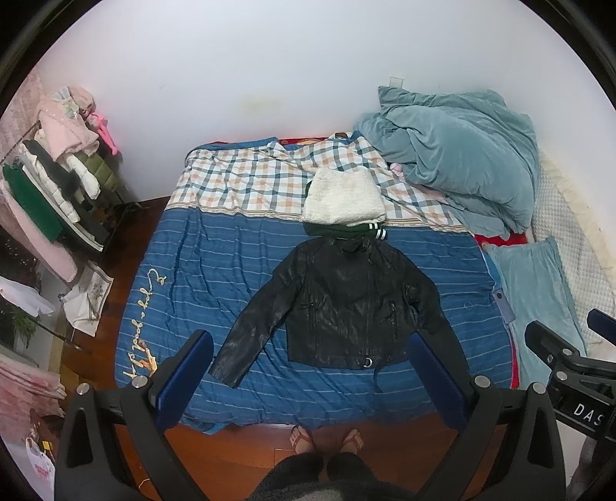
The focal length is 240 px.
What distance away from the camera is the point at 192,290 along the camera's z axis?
2.557ft

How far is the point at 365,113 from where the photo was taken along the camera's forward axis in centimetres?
116.0

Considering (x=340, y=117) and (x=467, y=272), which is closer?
(x=467, y=272)

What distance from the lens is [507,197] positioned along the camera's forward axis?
70.2 cm

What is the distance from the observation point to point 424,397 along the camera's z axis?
21.73 inches

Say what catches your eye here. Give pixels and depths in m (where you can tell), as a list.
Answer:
- dark green garment (338, 231): 0.870 m
- black leather jacket (346, 305): 0.729 m
- blue striped bedspread (216, 269): 0.826 m
- folded white fleece (343, 199): 0.852 m
- teal duvet (457, 158): 0.747 m
- clothes rack (50, 181)

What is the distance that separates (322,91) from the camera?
1.078 meters

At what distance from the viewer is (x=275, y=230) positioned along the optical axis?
920 mm

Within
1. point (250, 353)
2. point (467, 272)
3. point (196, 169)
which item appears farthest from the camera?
point (196, 169)

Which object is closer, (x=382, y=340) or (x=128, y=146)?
(x=382, y=340)

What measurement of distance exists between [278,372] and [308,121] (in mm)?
1299

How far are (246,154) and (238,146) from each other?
0.102 m

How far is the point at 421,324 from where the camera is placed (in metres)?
0.675

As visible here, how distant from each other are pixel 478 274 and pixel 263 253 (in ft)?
2.800

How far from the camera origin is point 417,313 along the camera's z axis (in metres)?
0.698

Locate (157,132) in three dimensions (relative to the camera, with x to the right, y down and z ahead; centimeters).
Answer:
(-104.7, -87.4, 120.9)

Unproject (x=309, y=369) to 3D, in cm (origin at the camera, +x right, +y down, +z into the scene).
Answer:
(0.0, 30.6, 61.9)

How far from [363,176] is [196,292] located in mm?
780
